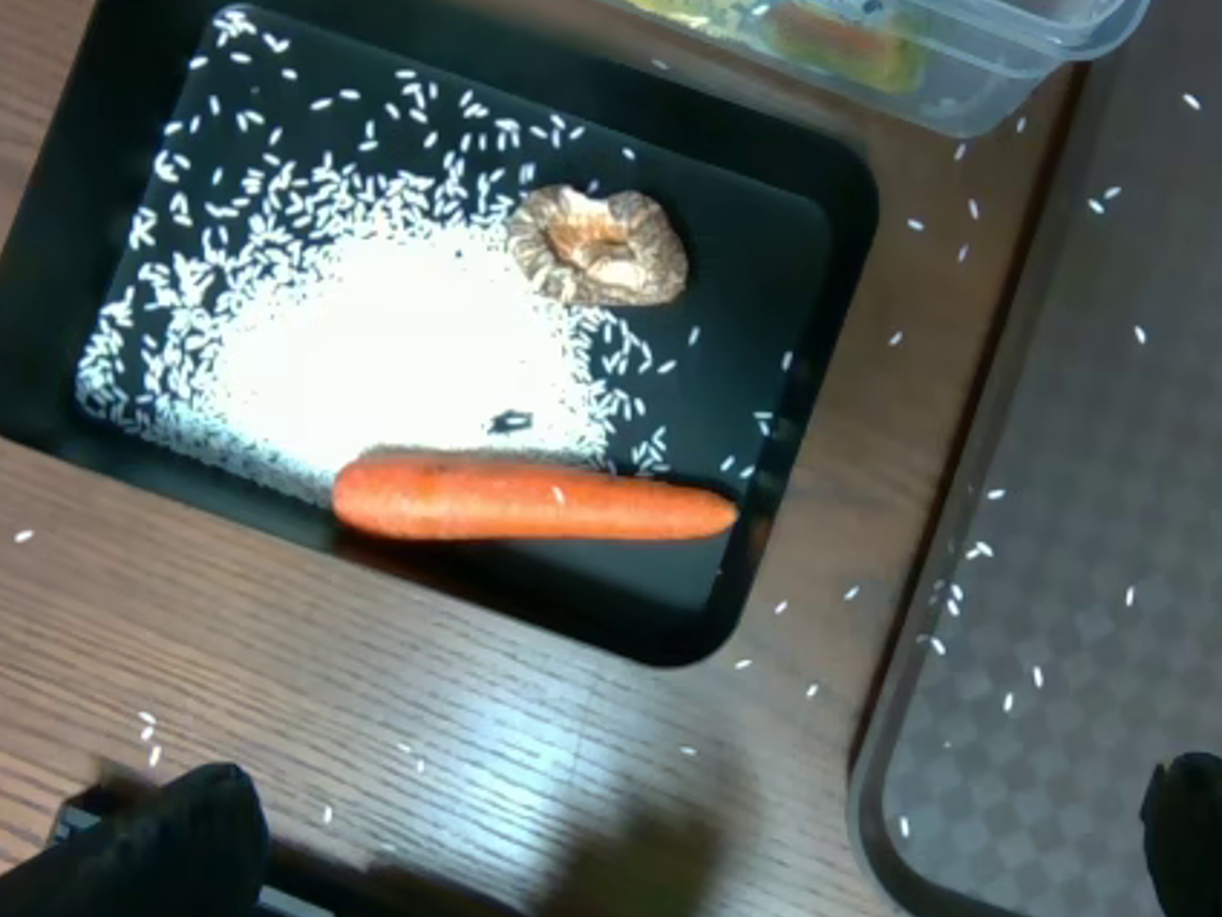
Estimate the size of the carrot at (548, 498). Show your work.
True size ~ 13.6 cm
Opposite edges: (332, 496), (727, 501)
Apparent size = sqrt((727 - 332)**2 + (501 - 496)**2) = 395 px
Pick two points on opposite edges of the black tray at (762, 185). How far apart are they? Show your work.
True size ~ 28.5 cm
Opposite edges: (40, 156), (805, 425)
Apparent size = sqrt((805 - 40)**2 + (425 - 156)**2) = 811 px
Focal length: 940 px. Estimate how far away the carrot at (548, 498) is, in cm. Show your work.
Depth = focal length * true size / apparent size = 940 * 13.6 / 395 = 32.4 cm
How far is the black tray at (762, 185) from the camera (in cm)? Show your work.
Depth = focal length * true size / apparent size = 940 * 28.5 / 811 = 33.0 cm
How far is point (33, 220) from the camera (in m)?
0.323
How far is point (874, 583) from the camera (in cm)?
34.5
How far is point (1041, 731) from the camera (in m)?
0.343
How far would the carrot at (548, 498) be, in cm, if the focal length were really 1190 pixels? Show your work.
Depth = focal length * true size / apparent size = 1190 * 13.6 / 395 = 41.0 cm
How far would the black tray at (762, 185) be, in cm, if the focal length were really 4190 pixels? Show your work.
Depth = focal length * true size / apparent size = 4190 * 28.5 / 811 = 147.2 cm
